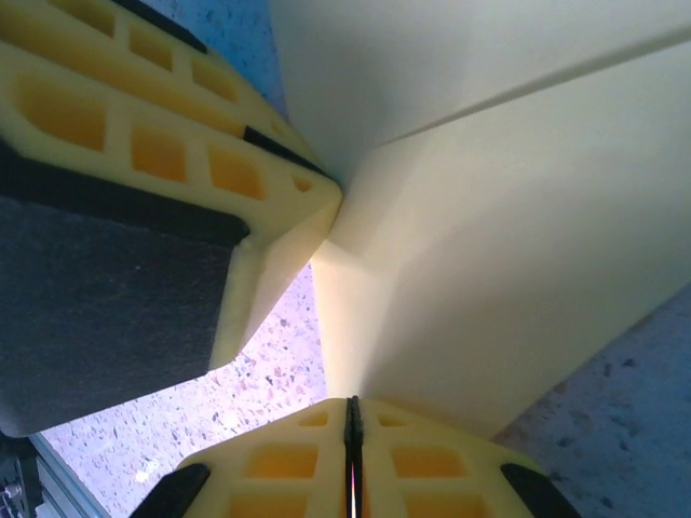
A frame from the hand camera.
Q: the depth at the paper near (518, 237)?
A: 6.9 centimetres
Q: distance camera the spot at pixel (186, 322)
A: 6.2 centimetres
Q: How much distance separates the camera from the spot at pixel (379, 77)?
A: 8.0 centimetres
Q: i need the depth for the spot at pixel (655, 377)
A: 6.2 centimetres
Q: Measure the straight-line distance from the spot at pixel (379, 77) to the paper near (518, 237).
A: 4.0 centimetres
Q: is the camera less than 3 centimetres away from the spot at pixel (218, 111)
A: No
